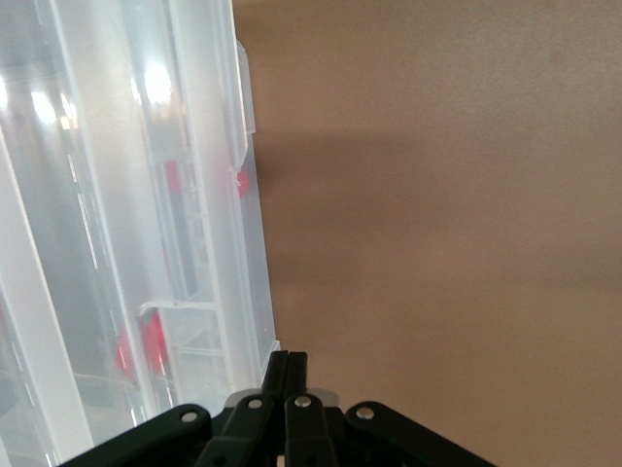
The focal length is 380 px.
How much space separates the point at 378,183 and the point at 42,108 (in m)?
0.243

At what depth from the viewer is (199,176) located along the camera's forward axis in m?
0.216

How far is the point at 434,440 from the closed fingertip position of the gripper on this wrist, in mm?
80

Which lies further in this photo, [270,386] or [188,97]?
[188,97]

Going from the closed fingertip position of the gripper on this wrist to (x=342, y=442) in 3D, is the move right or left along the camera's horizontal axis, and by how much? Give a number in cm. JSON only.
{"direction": "right", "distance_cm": 1.9}

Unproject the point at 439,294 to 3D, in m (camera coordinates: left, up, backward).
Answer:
(-0.102, -0.048, -0.304)

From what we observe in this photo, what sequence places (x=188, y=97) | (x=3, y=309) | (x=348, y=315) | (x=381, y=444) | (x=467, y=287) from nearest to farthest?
(x=381, y=444) → (x=188, y=97) → (x=3, y=309) → (x=467, y=287) → (x=348, y=315)

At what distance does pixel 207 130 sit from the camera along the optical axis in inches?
8.35

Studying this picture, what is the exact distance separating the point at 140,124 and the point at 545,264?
308 mm

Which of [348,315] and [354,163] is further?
[348,315]

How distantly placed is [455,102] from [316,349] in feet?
0.773

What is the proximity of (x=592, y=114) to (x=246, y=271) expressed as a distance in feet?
0.817

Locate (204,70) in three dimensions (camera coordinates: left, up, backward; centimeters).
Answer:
(6.0, 9.1, -20.7)

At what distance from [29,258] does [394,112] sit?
27.0cm

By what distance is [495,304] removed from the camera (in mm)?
297

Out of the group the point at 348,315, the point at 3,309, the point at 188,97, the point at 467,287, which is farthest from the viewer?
the point at 348,315

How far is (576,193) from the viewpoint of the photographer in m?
0.260

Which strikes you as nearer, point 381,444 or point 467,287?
point 381,444

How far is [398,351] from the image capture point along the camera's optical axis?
0.328 meters

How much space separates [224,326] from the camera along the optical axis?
0.806 ft

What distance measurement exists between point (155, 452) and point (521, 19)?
0.294m

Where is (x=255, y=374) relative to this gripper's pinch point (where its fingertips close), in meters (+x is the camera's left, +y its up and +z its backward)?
(0.031, -0.039, -0.102)

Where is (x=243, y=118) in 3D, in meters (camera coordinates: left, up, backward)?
(0.047, 0.079, -0.253)

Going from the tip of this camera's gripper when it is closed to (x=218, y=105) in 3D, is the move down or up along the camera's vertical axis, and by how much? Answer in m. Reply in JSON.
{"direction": "up", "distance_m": 0.133}

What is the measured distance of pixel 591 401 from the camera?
0.304 m

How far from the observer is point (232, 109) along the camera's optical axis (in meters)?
0.218

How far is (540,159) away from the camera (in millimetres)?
258
